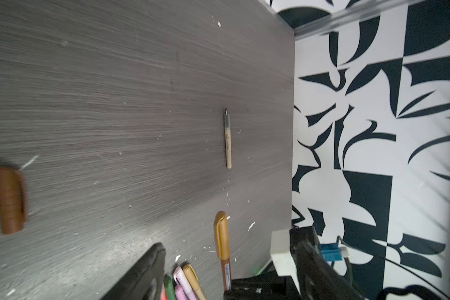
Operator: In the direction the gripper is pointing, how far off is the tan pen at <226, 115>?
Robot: 0.314 m
